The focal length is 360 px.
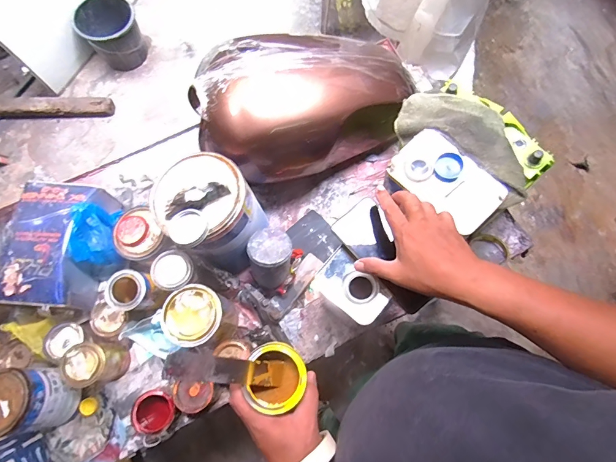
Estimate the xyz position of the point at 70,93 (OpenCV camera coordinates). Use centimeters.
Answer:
(-117.5, -67.9, 178.6)

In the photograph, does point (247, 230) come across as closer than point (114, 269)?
Yes

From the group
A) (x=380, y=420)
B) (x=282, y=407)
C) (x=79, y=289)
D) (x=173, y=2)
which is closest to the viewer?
(x=380, y=420)

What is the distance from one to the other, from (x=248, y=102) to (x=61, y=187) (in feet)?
1.418

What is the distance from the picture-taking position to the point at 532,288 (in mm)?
386

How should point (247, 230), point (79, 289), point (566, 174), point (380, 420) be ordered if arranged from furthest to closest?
point (566, 174), point (79, 289), point (247, 230), point (380, 420)

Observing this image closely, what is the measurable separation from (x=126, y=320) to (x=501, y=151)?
2.466 feet

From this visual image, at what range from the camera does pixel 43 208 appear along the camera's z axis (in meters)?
0.720

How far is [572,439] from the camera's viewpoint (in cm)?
22.3

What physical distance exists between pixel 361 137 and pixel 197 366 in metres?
0.651

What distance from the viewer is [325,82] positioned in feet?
2.286

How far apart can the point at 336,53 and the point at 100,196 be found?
56.1cm

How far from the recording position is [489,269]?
404 millimetres

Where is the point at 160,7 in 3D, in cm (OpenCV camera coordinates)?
(-83.3, -126.4, 204.7)

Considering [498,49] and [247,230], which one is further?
[498,49]

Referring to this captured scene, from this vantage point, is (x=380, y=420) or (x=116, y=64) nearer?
(x=380, y=420)

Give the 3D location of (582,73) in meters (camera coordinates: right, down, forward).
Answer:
(1.305, -0.747, 1.717)

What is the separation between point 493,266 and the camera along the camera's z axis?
1.335ft

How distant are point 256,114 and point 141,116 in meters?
1.321

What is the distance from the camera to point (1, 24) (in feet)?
5.050

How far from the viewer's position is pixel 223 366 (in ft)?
1.237

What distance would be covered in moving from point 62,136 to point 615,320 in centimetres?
209.7

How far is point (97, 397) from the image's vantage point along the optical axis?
0.697 m
